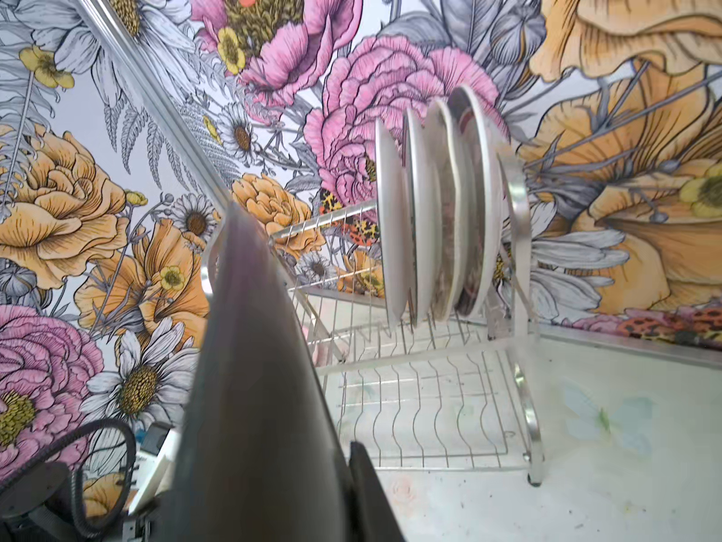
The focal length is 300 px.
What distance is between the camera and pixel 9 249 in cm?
45.6

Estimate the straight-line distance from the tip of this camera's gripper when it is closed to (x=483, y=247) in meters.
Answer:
0.18

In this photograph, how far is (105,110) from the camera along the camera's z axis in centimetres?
56.7

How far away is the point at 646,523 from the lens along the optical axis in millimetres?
388

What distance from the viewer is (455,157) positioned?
0.23 meters

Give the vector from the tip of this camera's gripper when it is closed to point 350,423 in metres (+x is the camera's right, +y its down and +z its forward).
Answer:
(-0.010, 0.220, 0.480)

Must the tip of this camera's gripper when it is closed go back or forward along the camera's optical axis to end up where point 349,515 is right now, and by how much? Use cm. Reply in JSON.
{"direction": "back", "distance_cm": 2.8}

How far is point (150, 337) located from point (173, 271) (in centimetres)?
15.6

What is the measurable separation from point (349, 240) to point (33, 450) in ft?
2.42

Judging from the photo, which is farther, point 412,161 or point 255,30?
point 255,30

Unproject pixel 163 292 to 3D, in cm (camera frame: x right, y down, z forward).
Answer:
(-48.0, 5.0, 68.0)

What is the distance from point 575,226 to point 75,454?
0.98 metres

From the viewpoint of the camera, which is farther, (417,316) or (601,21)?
(601,21)

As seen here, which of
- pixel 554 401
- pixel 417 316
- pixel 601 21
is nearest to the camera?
pixel 417 316

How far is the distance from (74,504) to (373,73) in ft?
1.98

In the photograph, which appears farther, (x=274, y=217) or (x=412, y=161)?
(x=274, y=217)

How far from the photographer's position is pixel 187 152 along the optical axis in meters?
0.70

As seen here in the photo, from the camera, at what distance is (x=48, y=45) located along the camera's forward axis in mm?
494

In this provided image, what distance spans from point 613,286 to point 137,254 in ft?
2.92

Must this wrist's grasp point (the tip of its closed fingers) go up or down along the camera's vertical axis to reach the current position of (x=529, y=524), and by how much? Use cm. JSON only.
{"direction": "down", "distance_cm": 25.6}

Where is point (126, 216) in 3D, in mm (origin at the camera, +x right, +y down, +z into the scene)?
(-510, -111, 606)

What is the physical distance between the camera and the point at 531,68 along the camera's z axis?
376mm

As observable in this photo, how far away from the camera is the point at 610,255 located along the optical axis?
478 mm

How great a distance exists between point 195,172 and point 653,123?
81.2cm

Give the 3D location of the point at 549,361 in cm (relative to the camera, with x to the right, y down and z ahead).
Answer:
(31.6, 14.6, 55.1)

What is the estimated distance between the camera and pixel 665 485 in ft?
1.34

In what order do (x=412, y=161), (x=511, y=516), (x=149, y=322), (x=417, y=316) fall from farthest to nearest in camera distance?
(x=149, y=322)
(x=511, y=516)
(x=417, y=316)
(x=412, y=161)
